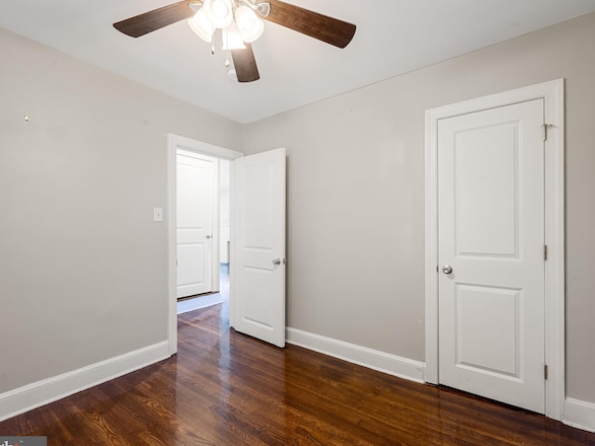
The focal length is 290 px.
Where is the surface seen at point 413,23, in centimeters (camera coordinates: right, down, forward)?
(73, -126, 185)

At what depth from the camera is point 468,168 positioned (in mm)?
2164

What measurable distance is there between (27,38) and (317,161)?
2366 mm

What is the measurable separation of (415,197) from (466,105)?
2.44ft

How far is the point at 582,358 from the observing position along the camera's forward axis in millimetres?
1842

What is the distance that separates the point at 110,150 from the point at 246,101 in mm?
1330

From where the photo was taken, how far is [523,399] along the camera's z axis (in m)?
2.00

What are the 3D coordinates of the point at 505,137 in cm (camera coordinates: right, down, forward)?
(142, -59, 203)

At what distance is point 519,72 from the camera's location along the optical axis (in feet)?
6.56

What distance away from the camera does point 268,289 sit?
311 centimetres

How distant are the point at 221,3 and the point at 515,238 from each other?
7.31 feet

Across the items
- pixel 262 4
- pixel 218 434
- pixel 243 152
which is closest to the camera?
pixel 262 4

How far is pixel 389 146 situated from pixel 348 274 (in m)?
1.20

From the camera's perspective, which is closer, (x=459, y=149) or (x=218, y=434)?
(x=218, y=434)

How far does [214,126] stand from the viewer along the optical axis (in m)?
3.21

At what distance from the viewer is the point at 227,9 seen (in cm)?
131

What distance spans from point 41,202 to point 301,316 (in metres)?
2.41

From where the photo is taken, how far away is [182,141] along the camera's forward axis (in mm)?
2896

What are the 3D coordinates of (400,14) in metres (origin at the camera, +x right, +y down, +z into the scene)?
(0.62, -1.25, 1.77)

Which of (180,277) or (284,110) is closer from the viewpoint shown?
(284,110)

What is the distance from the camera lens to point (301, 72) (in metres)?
2.40

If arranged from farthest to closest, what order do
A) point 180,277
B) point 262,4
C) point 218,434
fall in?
point 180,277 → point 218,434 → point 262,4

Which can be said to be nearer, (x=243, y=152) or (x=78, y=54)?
(x=78, y=54)
